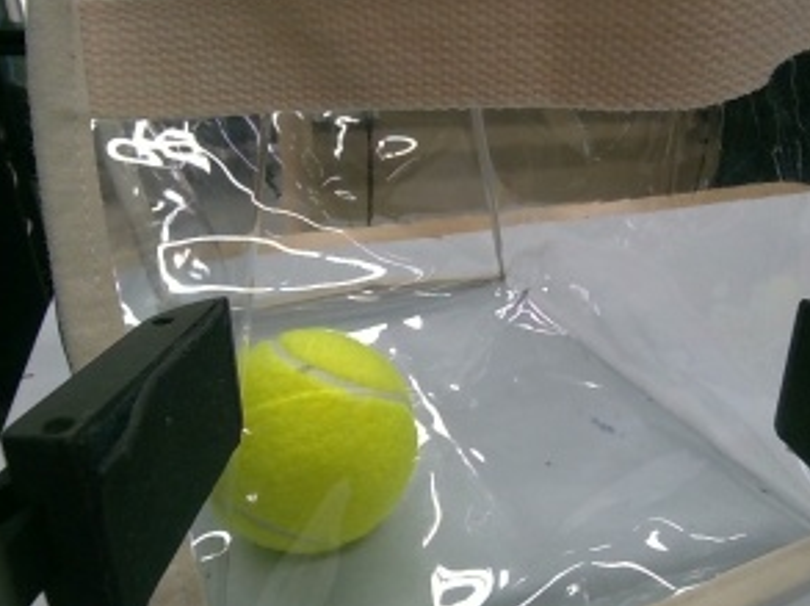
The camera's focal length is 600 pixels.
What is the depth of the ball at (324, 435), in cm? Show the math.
Real span ~ 7.0 cm
Endpoints: (298, 553), (346, 337)
Span in the image = sqrt((346 - 298)**2 + (553 - 337)**2) = 221 px
Distance = focal length * real span / span in the image = 600 * 7.0 / 221 = 19.0 cm
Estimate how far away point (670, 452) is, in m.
0.249
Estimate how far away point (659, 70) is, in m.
0.115
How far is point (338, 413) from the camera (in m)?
0.180
